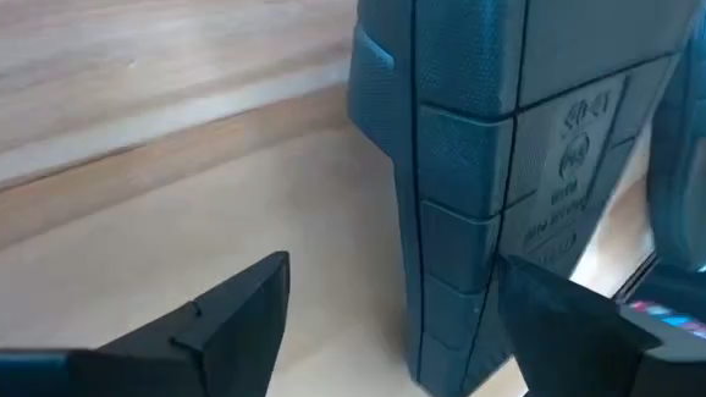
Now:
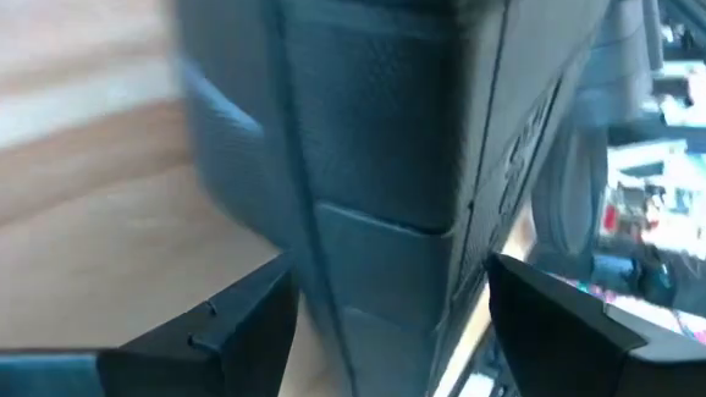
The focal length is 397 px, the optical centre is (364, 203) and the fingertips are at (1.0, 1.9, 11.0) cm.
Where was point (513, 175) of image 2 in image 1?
[573, 145]
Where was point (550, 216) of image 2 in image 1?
[670, 227]
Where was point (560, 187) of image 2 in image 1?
[681, 196]
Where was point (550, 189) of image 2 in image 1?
[670, 199]
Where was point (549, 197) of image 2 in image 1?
[668, 206]
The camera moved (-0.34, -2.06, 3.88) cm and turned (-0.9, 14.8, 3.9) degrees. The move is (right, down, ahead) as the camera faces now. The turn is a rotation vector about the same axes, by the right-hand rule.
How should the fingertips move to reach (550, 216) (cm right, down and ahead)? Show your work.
Same point in image 1: (670, 227)
Lens distortion: small, but the shift is too small to rely on once the turn is undone
Depth by eye ≈ 33.4 cm
Right of the camera = (x − centre x) × depth / focal length = (550 − 364) × 33.4 / 397 = 15.6 cm
Down from the camera = (y − centre y) × depth / focal length = (216 − 203) × 33.4 / 397 = 1.1 cm
From the fingertips = (right, down, depth) − fingertips = (15.6, 1.1, 33.4) − (1.0, 1.9, 11.0) = (14.6, -0.8, 22.4) cm
Would closing now pinch that exact spot? no
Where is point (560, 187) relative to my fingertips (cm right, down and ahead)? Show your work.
Same point in image 1: (681, 196)
Lens distortion: small, but the shift is too small to rely on once the turn is undone
Depth by eye ≈ 31.5 cm
Right of the camera = (x − centre x) × depth / focal length = (560 − 364) × 31.5 / 397 = 15.6 cm
Down from the camera = (y − centre y) × depth / focal length = (187 − 203) × 31.5 / 397 = -1.3 cm
From the fingertips = (right, down, depth) − fingertips = (15.6, -1.3, 31.5) − (1.0, 1.9, 11.0) = (14.6, -3.2, 20.5) cm
Would closing now pinch that exact spot? no
